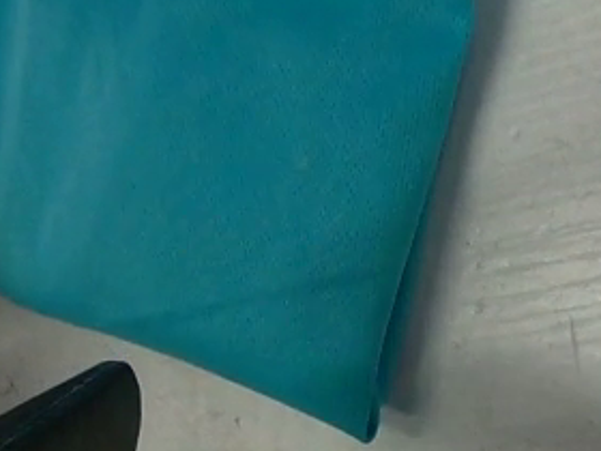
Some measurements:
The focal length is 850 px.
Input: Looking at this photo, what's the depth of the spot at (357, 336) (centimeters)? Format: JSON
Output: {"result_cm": 18.5}
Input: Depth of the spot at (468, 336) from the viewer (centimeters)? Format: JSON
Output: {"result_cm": 18.2}
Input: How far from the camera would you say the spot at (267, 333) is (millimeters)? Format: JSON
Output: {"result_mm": 197}
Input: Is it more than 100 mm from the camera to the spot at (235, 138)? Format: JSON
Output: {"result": true}
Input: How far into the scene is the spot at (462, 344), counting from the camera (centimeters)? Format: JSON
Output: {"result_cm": 18.4}
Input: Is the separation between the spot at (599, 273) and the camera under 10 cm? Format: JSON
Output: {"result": false}
